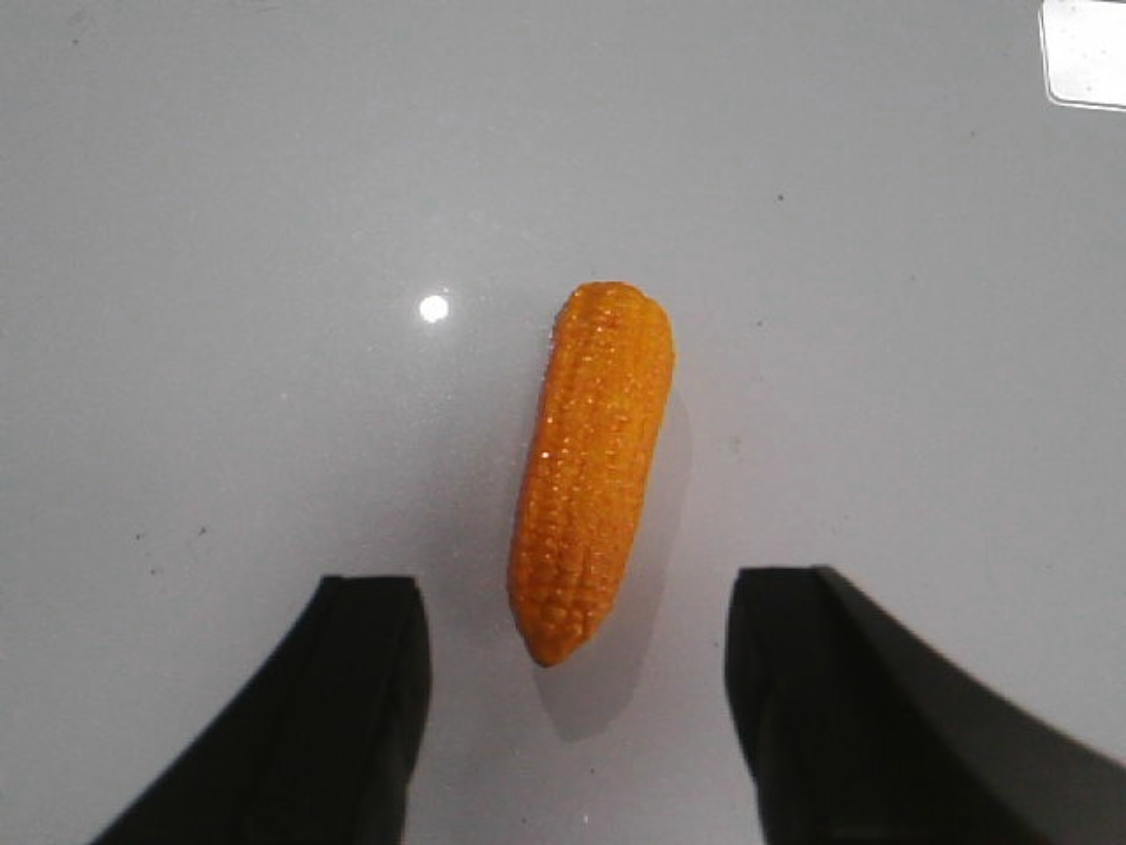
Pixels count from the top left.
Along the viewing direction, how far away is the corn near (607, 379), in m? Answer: About 0.292 m.
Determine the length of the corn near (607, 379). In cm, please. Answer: About 13.3 cm.
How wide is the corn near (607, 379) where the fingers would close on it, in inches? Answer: About 1.5 in.
